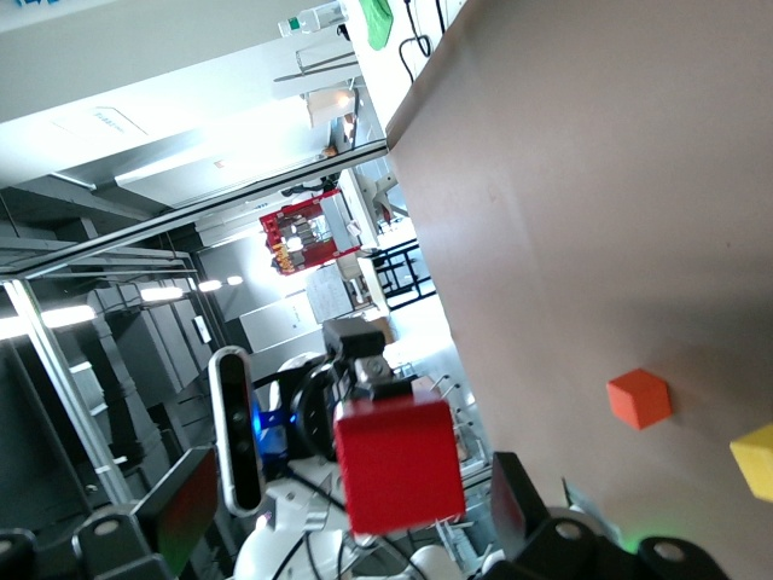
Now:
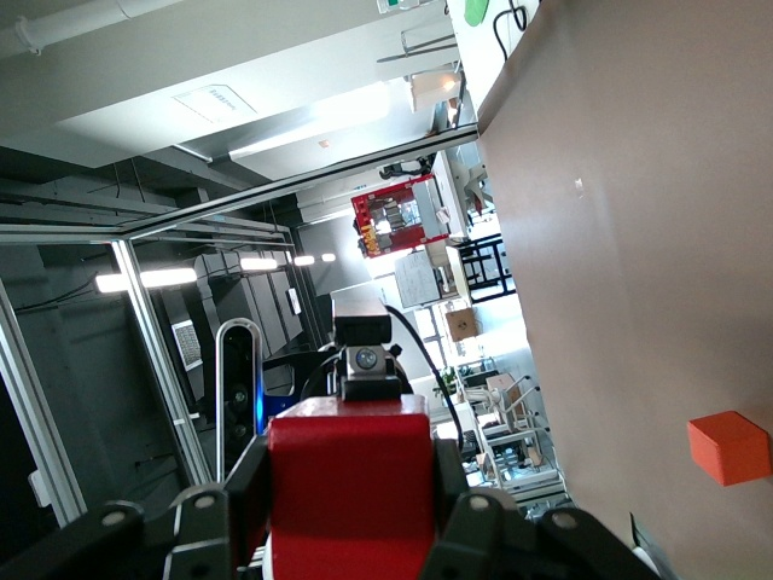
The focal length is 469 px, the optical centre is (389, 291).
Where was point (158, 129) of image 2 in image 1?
[33, 157]
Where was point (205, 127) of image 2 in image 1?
[89, 153]
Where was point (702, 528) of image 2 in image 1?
[623, 474]
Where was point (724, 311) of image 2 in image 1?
[624, 287]
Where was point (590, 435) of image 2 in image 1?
[519, 415]
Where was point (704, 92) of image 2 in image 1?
[593, 113]
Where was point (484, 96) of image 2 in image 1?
[392, 114]
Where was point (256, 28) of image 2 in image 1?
[143, 48]
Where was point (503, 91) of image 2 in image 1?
[411, 109]
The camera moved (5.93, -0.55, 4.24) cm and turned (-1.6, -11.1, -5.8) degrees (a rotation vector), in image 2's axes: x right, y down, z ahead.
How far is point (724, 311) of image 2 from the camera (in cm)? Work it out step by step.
In image 1: (624, 287)
Lens distortion: small
Without the rotation = (624, 287) rotated by (1.6, 11.1, 5.8) degrees = (751, 304)
Disparity in x = 751 - 724 = 27 px
Pixels from centre = 751 - 389 = 362 px
Depth = (focal length × move right - pixels from centre × move ahead) / disparity = (469 × 5.93 - 362 × 4.24) / 27 = (2781.17 - 1534.88) / 27 = 1246.29 / 27 = 46.2 cm
